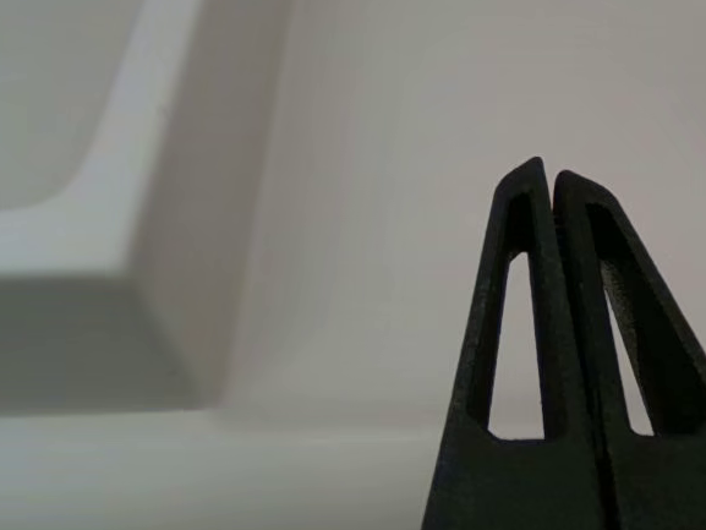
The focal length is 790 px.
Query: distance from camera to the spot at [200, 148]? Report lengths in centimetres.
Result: 20.4
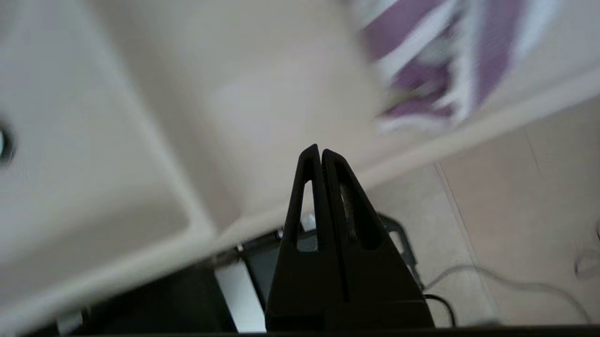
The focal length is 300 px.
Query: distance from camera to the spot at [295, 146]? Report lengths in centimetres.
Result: 30.9
